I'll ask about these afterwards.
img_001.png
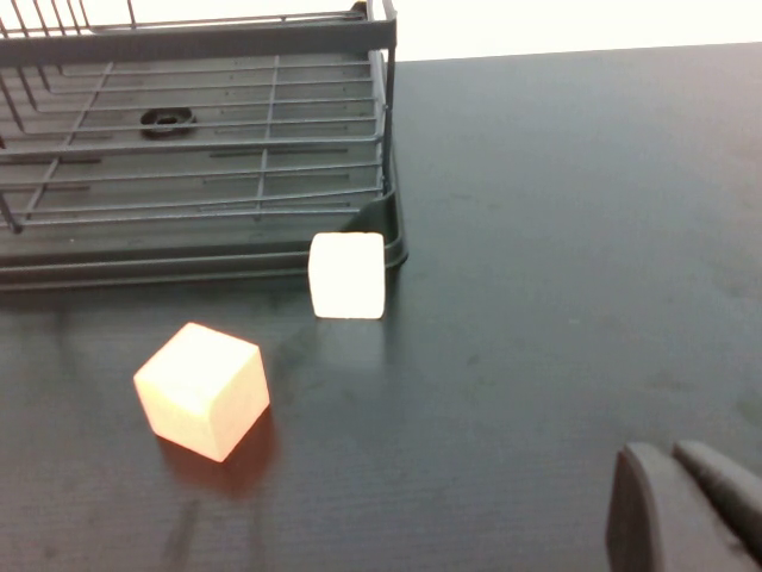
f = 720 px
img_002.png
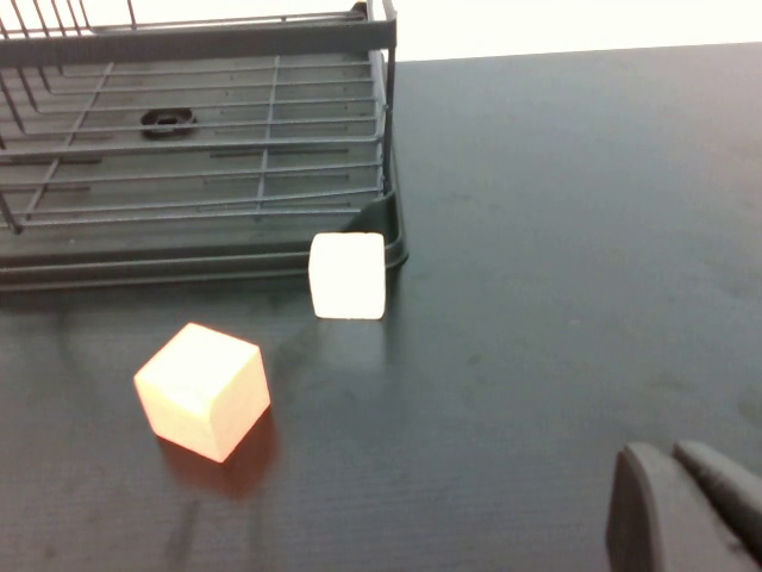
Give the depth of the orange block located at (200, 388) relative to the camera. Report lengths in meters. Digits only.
0.297
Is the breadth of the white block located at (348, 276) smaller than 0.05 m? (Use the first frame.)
yes
